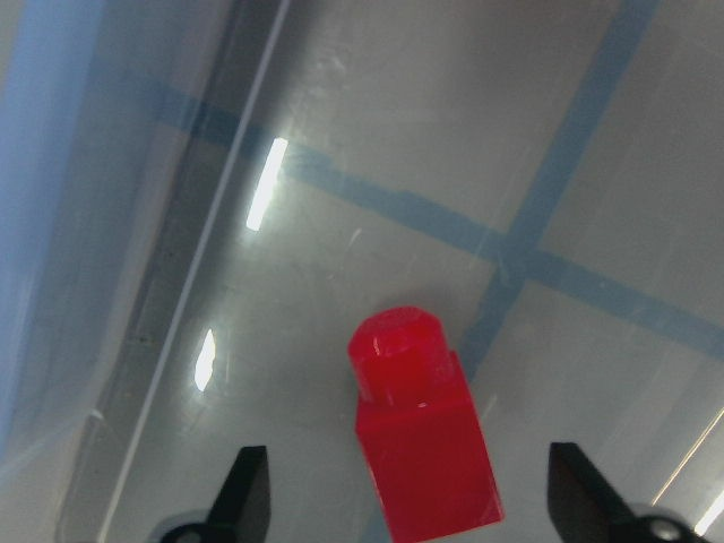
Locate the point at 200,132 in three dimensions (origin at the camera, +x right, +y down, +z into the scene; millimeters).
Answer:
(-47, -40, 150)

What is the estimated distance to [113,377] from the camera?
169 millimetres

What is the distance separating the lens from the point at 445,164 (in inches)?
5.95

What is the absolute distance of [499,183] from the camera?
0.152 metres

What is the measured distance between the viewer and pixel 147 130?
13.4 cm

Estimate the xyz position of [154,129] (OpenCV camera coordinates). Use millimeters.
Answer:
(-55, -38, 137)

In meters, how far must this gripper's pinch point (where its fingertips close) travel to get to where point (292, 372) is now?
0.045

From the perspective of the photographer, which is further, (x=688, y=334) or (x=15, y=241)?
(x=688, y=334)

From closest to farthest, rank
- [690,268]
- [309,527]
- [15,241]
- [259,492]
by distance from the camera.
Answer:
[15,241], [259,492], [690,268], [309,527]

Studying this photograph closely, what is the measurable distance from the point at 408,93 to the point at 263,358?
92mm

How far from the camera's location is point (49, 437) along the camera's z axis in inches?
6.19

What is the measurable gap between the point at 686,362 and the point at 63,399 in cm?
19.1

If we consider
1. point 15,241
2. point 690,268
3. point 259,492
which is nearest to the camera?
point 15,241

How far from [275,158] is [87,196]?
0.051 metres

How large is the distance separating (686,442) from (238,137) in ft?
0.565

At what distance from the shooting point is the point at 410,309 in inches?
6.02

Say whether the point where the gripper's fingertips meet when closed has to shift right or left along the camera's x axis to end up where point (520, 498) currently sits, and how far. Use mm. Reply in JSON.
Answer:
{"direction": "right", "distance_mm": 41}

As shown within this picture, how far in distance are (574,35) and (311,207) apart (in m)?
0.086

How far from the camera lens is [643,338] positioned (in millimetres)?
163

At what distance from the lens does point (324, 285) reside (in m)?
0.161

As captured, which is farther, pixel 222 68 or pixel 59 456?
pixel 59 456

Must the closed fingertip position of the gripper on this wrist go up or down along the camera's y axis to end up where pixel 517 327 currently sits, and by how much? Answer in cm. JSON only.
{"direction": "up", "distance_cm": 4.1}

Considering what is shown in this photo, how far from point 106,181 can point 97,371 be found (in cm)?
7.0

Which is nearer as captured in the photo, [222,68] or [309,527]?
[222,68]

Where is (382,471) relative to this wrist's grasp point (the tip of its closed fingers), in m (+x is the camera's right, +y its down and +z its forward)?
(-0.008, -0.006, -0.024)

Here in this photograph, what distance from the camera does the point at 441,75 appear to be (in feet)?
0.476

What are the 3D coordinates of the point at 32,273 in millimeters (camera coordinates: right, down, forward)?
(-72, 0, 113)
